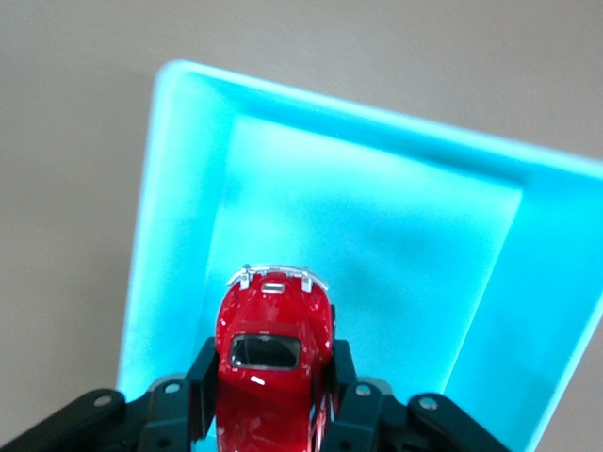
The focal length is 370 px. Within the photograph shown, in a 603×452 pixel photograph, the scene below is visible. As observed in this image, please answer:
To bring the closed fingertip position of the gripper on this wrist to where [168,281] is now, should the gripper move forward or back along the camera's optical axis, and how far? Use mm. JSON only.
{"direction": "forward", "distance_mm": 78}

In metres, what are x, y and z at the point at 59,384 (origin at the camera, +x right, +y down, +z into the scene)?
(-0.237, 0.153, 0.351)

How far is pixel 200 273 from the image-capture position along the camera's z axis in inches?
11.57

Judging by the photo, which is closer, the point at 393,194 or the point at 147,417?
the point at 147,417

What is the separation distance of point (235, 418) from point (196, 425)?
1.3 centimetres

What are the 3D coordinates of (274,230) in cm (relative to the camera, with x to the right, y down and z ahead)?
(-2.3, 0.2, 29.1)

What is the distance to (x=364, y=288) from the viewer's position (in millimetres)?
293

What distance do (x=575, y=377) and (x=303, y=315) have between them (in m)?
0.283

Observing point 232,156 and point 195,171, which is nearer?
point 195,171

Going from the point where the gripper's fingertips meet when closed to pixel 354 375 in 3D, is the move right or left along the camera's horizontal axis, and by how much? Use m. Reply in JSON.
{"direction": "right", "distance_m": 0.029}

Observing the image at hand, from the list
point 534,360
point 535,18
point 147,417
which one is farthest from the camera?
point 535,18

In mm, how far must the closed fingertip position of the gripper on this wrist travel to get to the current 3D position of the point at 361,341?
154

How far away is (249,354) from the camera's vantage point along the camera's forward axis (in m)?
0.124

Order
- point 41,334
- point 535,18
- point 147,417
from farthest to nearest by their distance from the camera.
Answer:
point 41,334
point 535,18
point 147,417

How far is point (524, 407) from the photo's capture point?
207mm

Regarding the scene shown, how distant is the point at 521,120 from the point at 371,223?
12.7 cm

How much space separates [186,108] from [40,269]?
23.6 centimetres

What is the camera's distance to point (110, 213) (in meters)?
0.305

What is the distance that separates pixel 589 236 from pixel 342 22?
20.4 centimetres

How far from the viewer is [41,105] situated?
29.1 cm

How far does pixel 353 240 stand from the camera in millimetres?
285

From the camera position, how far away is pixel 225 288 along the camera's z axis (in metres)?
0.307

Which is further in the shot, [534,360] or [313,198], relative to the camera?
[313,198]

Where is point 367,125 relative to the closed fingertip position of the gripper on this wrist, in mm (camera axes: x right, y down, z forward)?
(47, -117, 42)

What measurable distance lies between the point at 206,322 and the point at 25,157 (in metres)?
0.206

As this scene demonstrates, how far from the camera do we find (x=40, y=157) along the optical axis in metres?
0.301

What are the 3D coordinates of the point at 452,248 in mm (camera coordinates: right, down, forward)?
(114, 16, 277)
